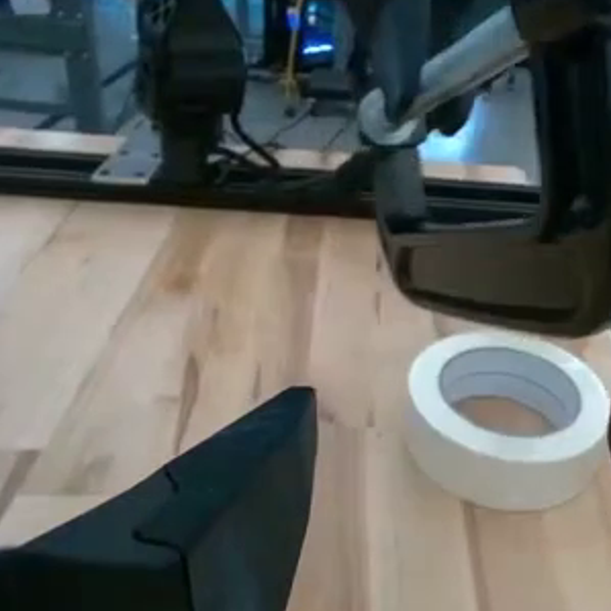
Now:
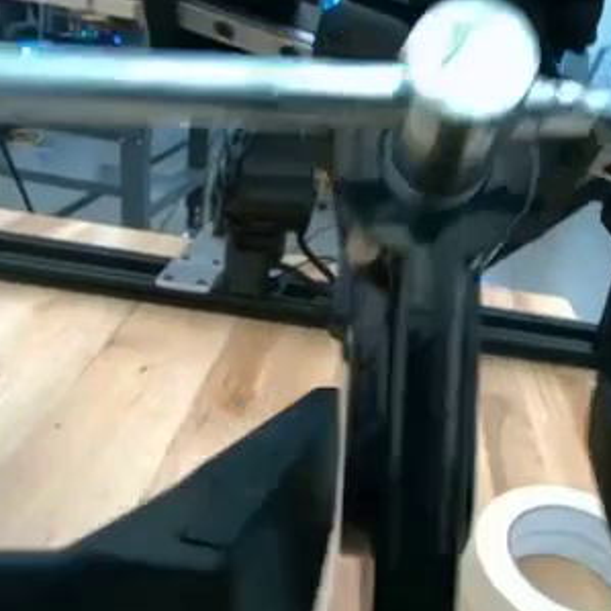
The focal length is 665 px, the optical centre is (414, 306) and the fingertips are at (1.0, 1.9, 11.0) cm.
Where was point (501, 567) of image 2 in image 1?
[437, 408]
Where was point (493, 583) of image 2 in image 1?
[424, 417]
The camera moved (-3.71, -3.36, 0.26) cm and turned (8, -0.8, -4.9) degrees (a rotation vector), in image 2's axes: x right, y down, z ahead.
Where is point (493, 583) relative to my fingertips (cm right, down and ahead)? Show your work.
Match in image 1: (424, 417)
Lens distortion: small
With the camera's turn undone = (424, 417) rotated by (-8, 0.8, 4.9) degrees = (420, 516)
Disparity in x = 420 − 493 = -73 px
Pixels from centre = 420 − 414 = 6 px
Depth = (focal length × move right − pixels from centre × move ahead) / disparity = (665 × (-3.71) − 6 × 0.26) / (-73) = (-2467.15 − 1.56) / (-73) = -2468.71 / (-73) = 33.8 cm
Right of the camera = (x − centre x) × depth / focal length = (493 − 414) × 33.8 / 665 = 4.0 cm
Down from the camera = (y − centre y) × depth / focal length = (583 − 306) × 33.8 / 665 = 14.1 cm
Offset = (right, down, depth) − fingertips = (4.0, 14.1, 33.8) − (1.0, 1.9, 11.0) = (3.0, 12.2, 22.8) cm
Would the fingertips close on that exact spot? no
